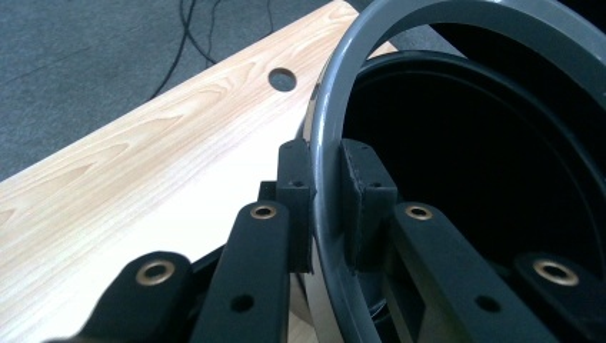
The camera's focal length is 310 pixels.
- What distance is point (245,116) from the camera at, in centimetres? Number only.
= 48.6
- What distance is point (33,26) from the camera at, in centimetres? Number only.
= 112.6
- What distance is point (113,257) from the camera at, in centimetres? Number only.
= 37.2
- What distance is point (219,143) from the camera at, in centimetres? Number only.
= 45.9
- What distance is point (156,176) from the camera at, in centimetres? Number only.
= 41.9
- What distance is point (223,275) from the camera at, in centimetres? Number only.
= 5.7
